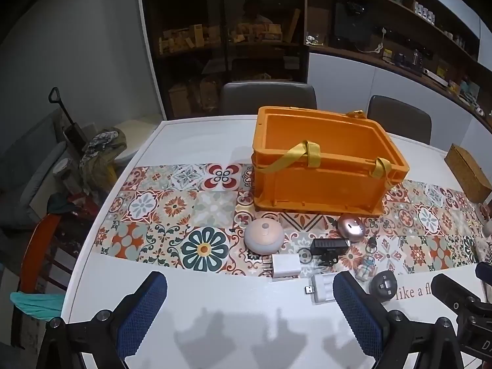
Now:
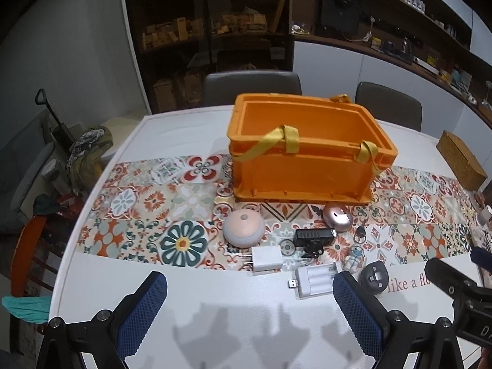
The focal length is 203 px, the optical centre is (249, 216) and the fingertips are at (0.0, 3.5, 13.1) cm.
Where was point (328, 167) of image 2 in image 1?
[345, 182]
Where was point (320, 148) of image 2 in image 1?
[338, 163]
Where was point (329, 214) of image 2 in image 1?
[344, 225]
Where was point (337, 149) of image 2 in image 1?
[354, 165]
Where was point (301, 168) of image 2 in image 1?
[319, 181]
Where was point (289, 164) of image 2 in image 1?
[308, 176]
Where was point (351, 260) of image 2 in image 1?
[363, 269]
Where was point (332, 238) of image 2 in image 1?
[346, 248]
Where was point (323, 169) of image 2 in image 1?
[340, 183]
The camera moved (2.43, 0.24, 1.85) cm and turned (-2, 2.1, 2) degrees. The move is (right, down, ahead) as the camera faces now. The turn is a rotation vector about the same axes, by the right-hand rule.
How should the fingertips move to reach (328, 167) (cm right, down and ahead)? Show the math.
In image 1: (345, 182)
Lens distortion: small
Without the rotation = (345, 182) rotated by (2, -2.1, -2) degrees = (335, 172)
Shift in x = 335 - 328 = 7 px, too small to triangulate
Depth ≈ 31.9 cm
Right of the camera ≈ 13.5 cm
Down from the camera ≈ -8.2 cm
Offset = (right, down, depth) - fingertips = (13.5, -8.2, 31.9) - (0.0, 3.5, 13.1) = (13.5, -11.7, 18.8) cm
Between the fingers? no
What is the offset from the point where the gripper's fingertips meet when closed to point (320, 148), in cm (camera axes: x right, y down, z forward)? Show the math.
In image 1: (338, 163)
Lens distortion: too large to triangulate
Depth ≈ 28.4 cm
Right of the camera ≈ 10.7 cm
Down from the camera ≈ -10.3 cm
Offset = (right, down, depth) - fingertips = (10.7, -10.3, 28.4) - (0.0, 3.5, 13.1) = (10.7, -13.8, 15.3) cm
Between the fingers? no
